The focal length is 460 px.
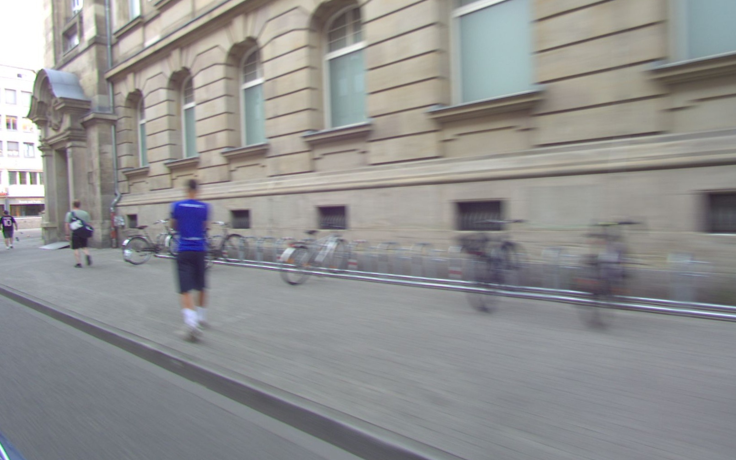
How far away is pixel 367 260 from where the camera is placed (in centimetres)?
887

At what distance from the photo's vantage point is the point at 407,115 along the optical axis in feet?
27.8

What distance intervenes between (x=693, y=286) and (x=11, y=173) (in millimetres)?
71368

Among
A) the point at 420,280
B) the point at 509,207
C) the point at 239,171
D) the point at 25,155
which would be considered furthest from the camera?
the point at 25,155

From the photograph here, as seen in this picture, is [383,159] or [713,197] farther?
[383,159]

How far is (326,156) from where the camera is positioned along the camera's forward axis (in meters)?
9.98

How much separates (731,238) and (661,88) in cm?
198

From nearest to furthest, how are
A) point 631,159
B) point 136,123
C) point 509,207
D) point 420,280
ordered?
1. point 631,159
2. point 509,207
3. point 420,280
4. point 136,123

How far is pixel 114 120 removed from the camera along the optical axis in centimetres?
1701

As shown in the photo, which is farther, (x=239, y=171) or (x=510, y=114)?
(x=239, y=171)

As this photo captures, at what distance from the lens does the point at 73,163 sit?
56.6ft

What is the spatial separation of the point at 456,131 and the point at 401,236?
2056 mm

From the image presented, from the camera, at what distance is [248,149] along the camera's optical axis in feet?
37.7

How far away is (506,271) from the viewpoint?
6.19 m

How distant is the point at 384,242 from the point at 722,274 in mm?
4987

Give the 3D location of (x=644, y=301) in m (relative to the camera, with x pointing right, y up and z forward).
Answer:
(3.35, -0.84, 5.65)

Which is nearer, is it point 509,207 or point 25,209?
point 509,207

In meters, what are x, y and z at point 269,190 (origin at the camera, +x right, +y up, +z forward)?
(-2.38, 0.92, 10.94)

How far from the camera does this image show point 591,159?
6.39 meters

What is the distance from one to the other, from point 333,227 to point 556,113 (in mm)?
4182

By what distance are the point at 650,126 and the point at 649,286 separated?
6.66ft

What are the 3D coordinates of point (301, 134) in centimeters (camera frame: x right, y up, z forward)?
(-153, 211, 1035)

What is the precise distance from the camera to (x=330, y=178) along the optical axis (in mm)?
9673
